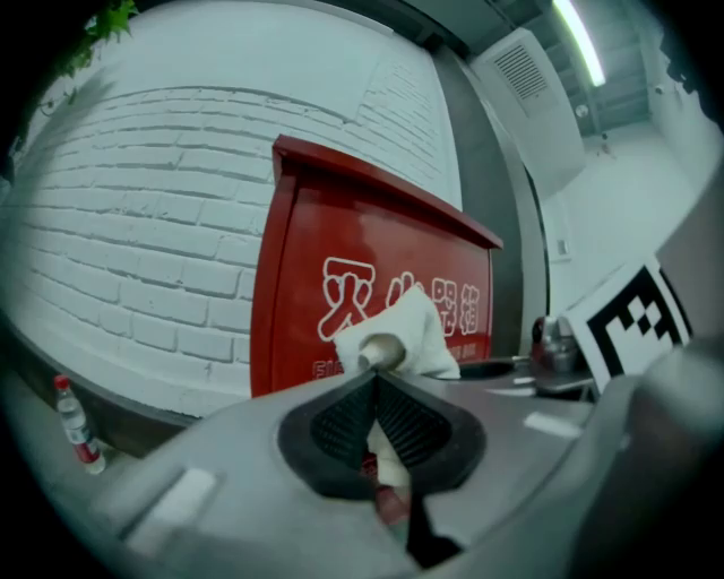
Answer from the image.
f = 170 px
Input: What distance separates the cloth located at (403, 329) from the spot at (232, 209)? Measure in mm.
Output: 396
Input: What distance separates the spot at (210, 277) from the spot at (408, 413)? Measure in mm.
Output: 385
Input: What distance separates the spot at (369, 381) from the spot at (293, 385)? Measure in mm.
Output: 63
